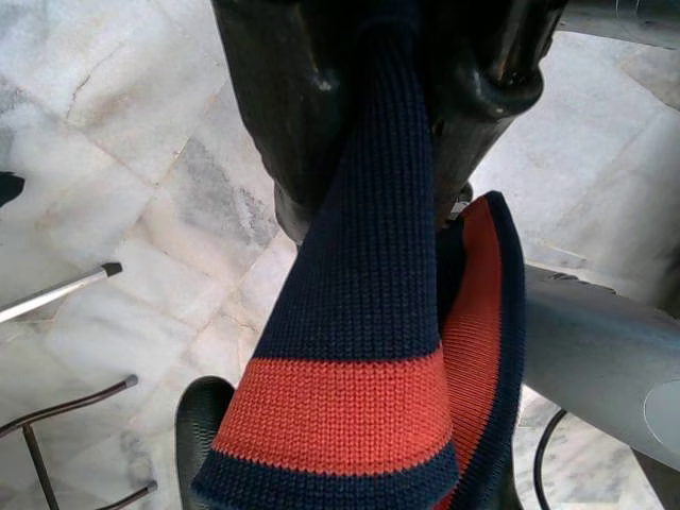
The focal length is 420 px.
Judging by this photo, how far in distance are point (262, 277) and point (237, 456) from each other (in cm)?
87.7

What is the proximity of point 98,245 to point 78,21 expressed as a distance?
41.1 centimetres

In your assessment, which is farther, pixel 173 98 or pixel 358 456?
pixel 173 98

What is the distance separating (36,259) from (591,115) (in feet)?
3.73

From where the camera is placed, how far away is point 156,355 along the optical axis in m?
0.99

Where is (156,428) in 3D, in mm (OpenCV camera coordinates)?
(-478, 433, 1105)

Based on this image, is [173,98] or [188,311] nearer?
[173,98]

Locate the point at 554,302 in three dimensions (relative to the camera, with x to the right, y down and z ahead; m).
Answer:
(0.148, 0.027, 0.289)

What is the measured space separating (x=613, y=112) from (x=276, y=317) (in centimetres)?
92.0

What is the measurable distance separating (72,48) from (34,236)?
38.3cm

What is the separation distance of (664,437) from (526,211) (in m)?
0.68

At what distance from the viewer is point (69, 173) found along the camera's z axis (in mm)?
811

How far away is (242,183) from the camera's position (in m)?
0.83

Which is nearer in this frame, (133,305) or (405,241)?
(405,241)

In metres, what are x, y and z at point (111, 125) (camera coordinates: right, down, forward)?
(-0.421, -0.255, 0.777)

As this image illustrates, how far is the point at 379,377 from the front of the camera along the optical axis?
0.06m

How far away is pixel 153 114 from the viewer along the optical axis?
0.77m

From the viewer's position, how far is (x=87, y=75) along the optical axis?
2.433 feet

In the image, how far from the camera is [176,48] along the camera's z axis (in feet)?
2.38

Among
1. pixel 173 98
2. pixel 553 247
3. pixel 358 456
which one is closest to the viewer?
pixel 358 456

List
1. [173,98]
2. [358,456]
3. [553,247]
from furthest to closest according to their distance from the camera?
[553,247] > [173,98] > [358,456]

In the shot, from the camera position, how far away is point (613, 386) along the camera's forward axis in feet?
0.81

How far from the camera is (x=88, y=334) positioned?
963 millimetres
